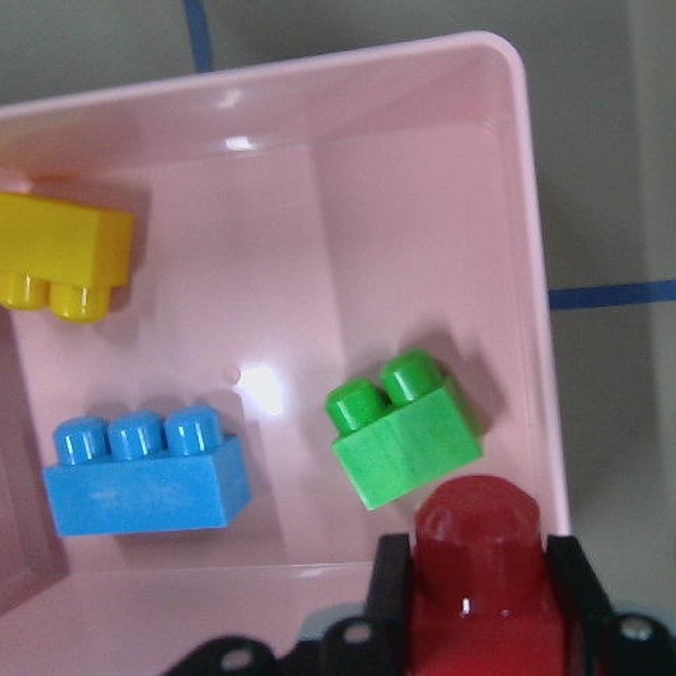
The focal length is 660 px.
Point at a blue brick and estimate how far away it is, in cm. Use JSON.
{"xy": [131, 475], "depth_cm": 29.2}
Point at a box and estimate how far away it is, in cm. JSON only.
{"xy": [334, 207], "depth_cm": 28.9}
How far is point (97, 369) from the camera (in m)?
0.32
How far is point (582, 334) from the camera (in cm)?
29.1
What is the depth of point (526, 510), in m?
0.14
